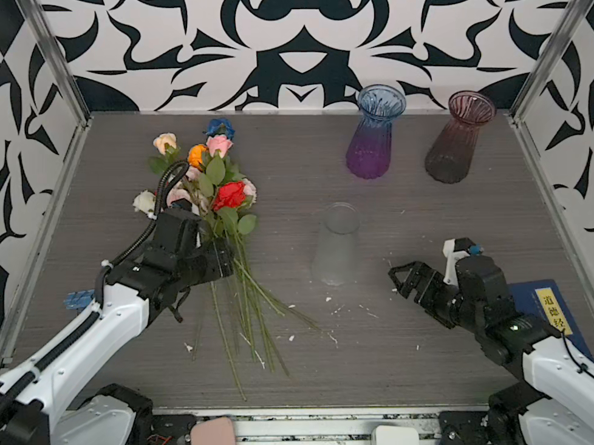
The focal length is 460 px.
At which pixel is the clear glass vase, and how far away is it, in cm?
(334, 263), 95.4 cm
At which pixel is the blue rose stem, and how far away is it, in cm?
(217, 126), 110.8 cm
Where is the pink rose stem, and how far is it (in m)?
(217, 145), 1.041 m
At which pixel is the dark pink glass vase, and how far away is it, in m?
(450, 157), 1.050 m
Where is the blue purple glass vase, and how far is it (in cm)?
(370, 142), 110.5 cm
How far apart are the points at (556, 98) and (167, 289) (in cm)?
103.0
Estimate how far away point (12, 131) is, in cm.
99.1
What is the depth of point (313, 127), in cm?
122.8
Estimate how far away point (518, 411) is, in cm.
64.5
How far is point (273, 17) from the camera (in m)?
1.073
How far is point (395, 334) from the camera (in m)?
0.871
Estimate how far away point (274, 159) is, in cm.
112.6
